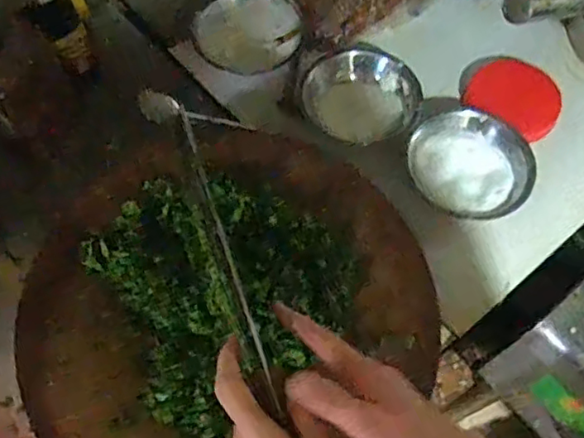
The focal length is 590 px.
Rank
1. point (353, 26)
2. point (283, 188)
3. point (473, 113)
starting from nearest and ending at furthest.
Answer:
point (283, 188) → point (473, 113) → point (353, 26)

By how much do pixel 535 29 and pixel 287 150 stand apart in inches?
19.31

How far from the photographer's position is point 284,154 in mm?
752

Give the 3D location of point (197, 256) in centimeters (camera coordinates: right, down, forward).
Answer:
(-10.6, 4.2, 65.2)

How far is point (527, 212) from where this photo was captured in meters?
0.785

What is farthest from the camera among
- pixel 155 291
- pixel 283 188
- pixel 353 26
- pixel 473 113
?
pixel 353 26

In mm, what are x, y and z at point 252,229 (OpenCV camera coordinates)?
(-45, 12, 666)

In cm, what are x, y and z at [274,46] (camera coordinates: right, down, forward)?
(-2.7, -25.3, 88.3)

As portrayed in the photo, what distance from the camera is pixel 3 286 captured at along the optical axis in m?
0.763

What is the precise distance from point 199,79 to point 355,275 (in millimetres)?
411

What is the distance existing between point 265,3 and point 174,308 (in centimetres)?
50.5

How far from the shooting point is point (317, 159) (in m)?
0.732

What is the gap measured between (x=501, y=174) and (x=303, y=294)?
0.331m

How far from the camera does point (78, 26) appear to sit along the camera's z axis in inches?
31.90

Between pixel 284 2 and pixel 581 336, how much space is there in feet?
1.996

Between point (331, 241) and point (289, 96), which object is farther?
point (289, 96)

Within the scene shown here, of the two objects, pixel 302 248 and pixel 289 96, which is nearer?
pixel 302 248

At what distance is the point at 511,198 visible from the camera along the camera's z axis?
778 millimetres

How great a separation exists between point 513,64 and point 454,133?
16.5cm

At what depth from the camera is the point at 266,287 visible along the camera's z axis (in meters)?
0.607

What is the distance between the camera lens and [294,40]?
2.866ft

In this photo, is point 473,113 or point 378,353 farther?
point 473,113

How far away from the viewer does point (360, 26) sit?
889mm
